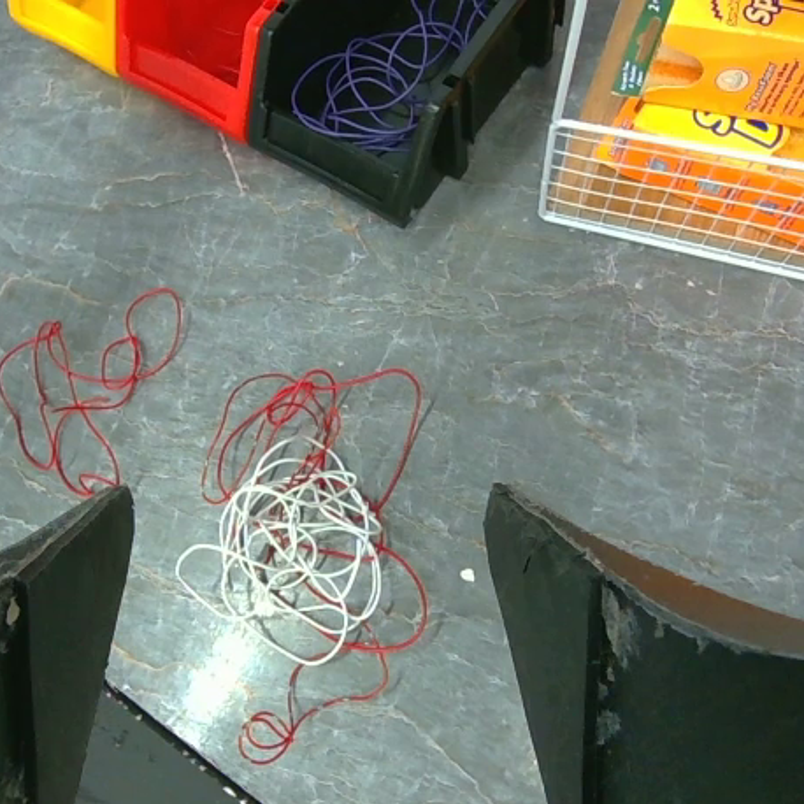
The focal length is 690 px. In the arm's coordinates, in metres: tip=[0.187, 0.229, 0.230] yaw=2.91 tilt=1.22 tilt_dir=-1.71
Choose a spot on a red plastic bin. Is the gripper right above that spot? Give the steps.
Red plastic bin: pixel (165, 53)
Where the gripper would land: (420, 590)
Offset right in the picture ≈ -0.134 m
Offset up in the picture ≈ 0.335 m
Picture right, in the arm's axes = (cos(yaw), sin(yaw)) = (cos(2.91), sin(2.91)) = (-0.973, 0.230)
Picture up, in the arm's axes = (-sin(yaw), cos(yaw)) = (-0.230, -0.973)
Move = offset right * picture right + offset up * picture up = -0.134 * (-0.973, 0.230) + 0.335 * (-0.230, -0.973) = (0.053, -0.357) m
New position = tip + move = (0.187, 0.229) + (0.053, -0.357) = (0.240, -0.128) m
Distance to move = sqrt(0.053^2 + (-0.357)^2) = 0.361 m
Lined up (within 0.02 m)? 0.361 >= 0.02, so no
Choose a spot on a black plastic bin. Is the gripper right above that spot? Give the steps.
Black plastic bin: pixel (306, 30)
Where the gripper would land: (420, 590)
Offset right in the picture ≈ -0.037 m
Offset up in the picture ≈ 0.310 m
Picture right, in the arm's axes = (cos(yaw), sin(yaw)) = (cos(2.91), sin(2.91)) = (-0.973, 0.230)
Picture up, in the arm's axes = (-sin(yaw), cos(yaw)) = (-0.230, -0.973)
Move = offset right * picture right + offset up * picture up = -0.037 * (-0.973, 0.230) + 0.310 * (-0.230, -0.973) = (-0.035, -0.310) m
New position = tip + move = (0.187, 0.229) + (-0.035, -0.310) = (0.152, -0.081) m
Distance to move = sqrt((-0.035)^2 + (-0.310)^2) = 0.312 m
Lined up (within 0.02 m)? 0.312 >= 0.02, so no
